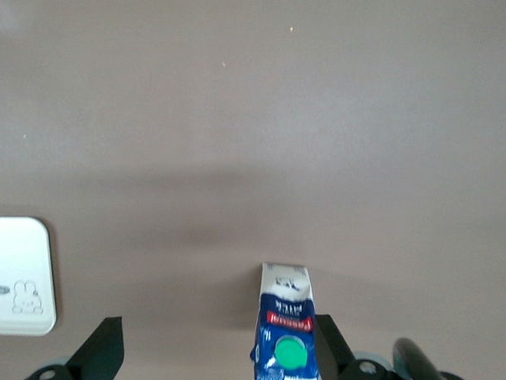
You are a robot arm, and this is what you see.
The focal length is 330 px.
Estimate the distance from the fingertips to the green cap.
=> 24.1 cm
